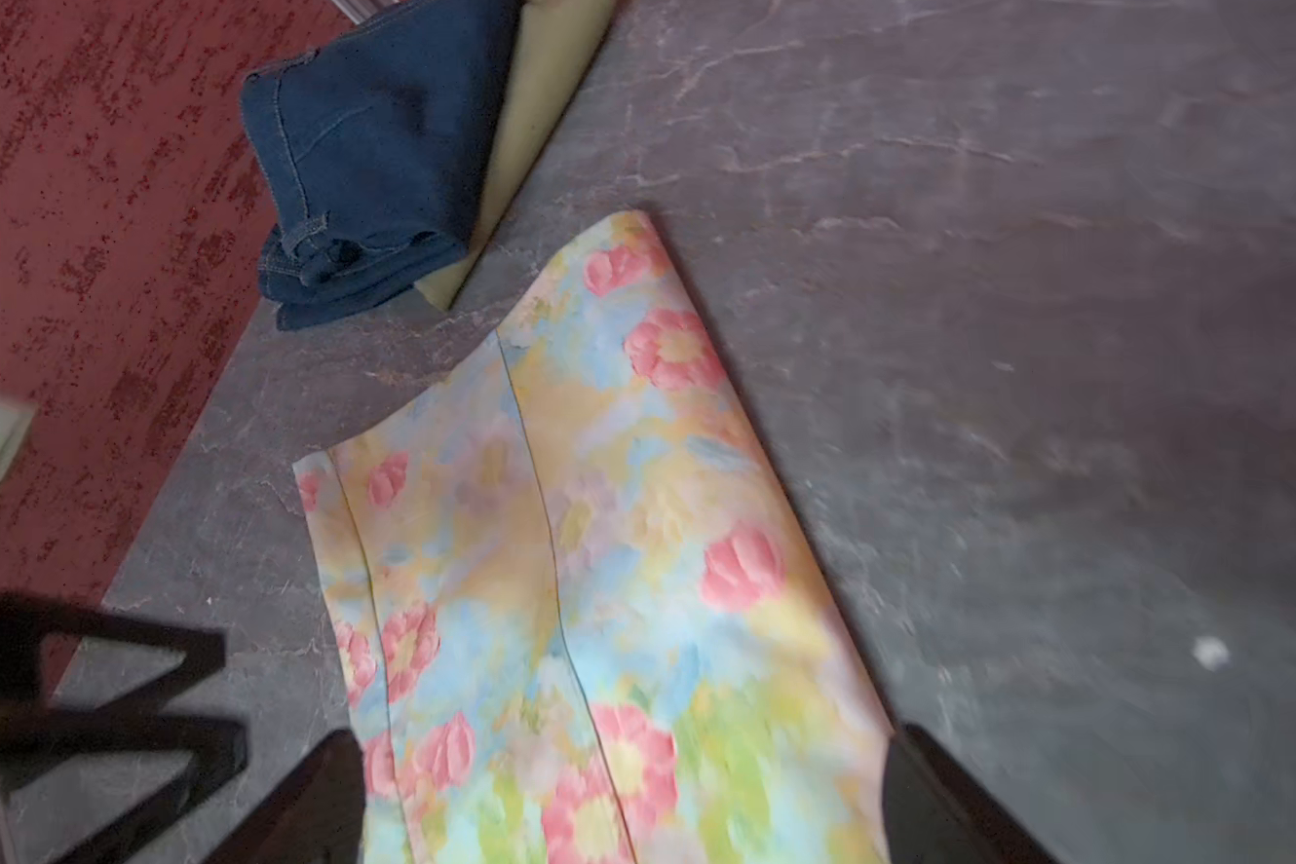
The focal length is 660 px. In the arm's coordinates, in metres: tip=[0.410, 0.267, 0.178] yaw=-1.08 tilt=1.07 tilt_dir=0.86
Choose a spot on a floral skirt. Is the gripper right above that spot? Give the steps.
Floral skirt: at (601, 583)
Where the gripper would land: (892, 779)
Gap right in the image ≈ -0.099 m
Gap up in the image ≈ 0.068 m
Image right, in the arm's axes = (cos(yaw), sin(yaw)) = (cos(-1.08), sin(-1.08)) = (0.471, -0.882)
Image up, in the arm's axes = (-sin(yaw), cos(yaw)) = (0.882, 0.471)
Move = gap right · image right + gap up · image up = -0.099 · (0.471, -0.882) + 0.068 · (0.882, 0.471) = (0.013, 0.119) m
New position = tip + move = (0.410, 0.267) + (0.013, 0.119) = (0.423, 0.386) m
Length of the move = √(0.013² + 0.119²) = 0.120 m
Lined up (within 0.02 m)? 0.120 ≥ 0.02, so no
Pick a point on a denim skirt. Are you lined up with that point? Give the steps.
Denim skirt: at (377, 129)
Where the gripper would land: (892, 779)
Gap right in the image ≈ -0.236 m
Gap up in the image ≈ 0.345 m
Image right, in the arm's axes = (cos(yaw), sin(yaw)) = (cos(-1.08), sin(-1.08)) = (0.471, -0.882)
Image up, in the arm's axes = (-sin(yaw), cos(yaw)) = (0.882, 0.471)
Move = gap right · image right + gap up · image up = -0.236 · (0.471, -0.882) + 0.345 · (0.882, 0.471) = (0.193, 0.371) m
New position = tip + move = (0.410, 0.267) + (0.193, 0.371) = (0.603, 0.638) m
Length of the move = √(0.193² + 0.371²) = 0.418 m
Lined up (within 0.02 m)? 0.418 ≥ 0.02, so no
